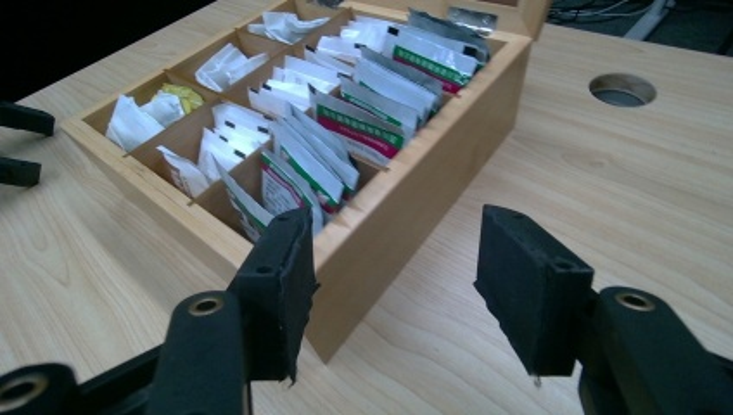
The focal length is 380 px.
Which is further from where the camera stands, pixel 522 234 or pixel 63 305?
pixel 63 305

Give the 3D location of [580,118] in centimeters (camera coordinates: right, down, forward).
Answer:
(17.1, -7.1, 29.9)

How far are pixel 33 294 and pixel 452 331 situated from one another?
0.280 metres

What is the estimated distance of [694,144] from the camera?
0.267 m

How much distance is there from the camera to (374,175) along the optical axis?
0.189 meters

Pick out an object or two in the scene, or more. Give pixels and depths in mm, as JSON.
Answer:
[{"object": "box", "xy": [407, 215], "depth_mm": 204}]

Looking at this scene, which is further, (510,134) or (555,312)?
(510,134)

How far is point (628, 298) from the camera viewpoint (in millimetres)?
66

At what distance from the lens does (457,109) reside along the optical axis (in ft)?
0.679

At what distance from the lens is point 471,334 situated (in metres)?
0.202

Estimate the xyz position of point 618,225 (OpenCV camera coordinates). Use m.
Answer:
(0.157, 0.011, 0.233)

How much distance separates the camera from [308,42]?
287 mm

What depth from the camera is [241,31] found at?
12.29 inches

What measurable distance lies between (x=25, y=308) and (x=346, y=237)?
0.243 metres

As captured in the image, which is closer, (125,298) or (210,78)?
(125,298)

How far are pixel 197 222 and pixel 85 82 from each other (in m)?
0.410

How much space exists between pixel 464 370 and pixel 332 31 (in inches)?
10.28

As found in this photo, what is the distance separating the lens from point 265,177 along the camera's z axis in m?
0.209
